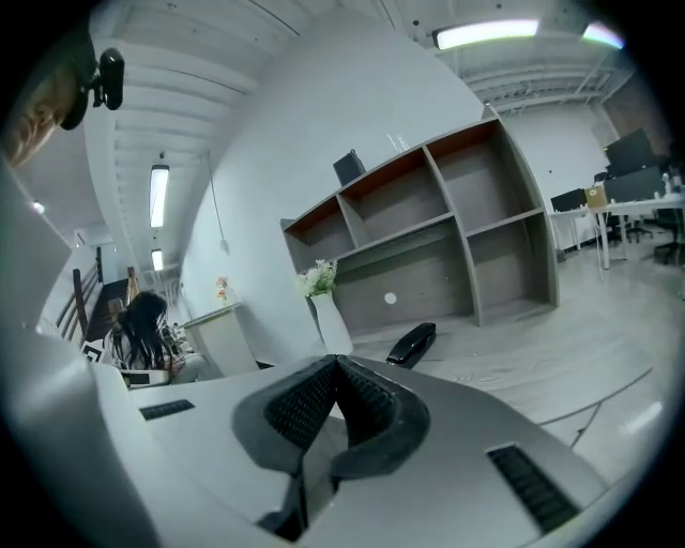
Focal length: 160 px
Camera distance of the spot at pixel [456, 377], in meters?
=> 0.268 m.
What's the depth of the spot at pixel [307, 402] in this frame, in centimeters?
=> 7.5 cm.
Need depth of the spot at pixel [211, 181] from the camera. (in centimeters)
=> 133.6 cm.
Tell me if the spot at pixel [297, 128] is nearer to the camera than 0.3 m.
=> No.
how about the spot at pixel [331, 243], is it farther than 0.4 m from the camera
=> Yes.
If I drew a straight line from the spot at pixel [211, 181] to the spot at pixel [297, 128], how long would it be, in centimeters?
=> 135.4 cm.
